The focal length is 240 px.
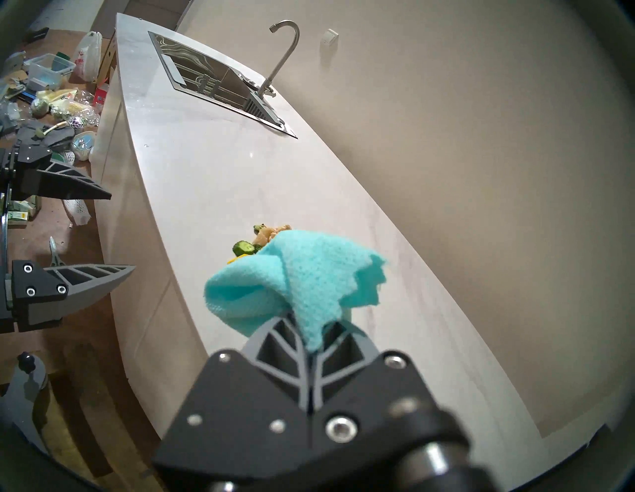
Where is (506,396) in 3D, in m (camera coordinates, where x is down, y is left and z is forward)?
(0.453, -0.568, 0.583)

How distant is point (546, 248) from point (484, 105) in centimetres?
59.9

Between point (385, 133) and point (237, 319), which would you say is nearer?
point (237, 319)

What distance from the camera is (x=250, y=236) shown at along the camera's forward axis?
0.34m

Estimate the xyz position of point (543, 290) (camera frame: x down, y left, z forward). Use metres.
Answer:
(0.180, -0.880, 0.781)

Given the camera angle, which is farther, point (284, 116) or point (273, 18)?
point (273, 18)

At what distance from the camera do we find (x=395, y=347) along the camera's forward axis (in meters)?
0.40

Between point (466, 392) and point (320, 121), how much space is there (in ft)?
4.20

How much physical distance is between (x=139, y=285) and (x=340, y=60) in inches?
52.00

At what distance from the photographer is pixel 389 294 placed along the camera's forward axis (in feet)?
1.67

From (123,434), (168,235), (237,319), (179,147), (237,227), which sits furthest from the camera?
(123,434)

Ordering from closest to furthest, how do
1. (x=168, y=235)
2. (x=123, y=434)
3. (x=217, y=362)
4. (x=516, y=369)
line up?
1. (x=217, y=362)
2. (x=168, y=235)
3. (x=123, y=434)
4. (x=516, y=369)

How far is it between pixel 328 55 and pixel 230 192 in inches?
48.10

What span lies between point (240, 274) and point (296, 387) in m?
0.07

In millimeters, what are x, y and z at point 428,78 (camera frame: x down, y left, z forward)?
(-702, -489, 928)

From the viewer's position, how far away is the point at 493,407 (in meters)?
0.49

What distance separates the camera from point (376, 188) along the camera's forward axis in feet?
3.67

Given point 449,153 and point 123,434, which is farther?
point 449,153

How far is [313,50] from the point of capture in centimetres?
121.6

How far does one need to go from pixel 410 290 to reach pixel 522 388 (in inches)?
33.55

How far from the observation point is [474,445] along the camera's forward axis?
1.127 ft

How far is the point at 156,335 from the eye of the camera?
45.1 cm

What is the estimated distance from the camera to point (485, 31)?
0.75m
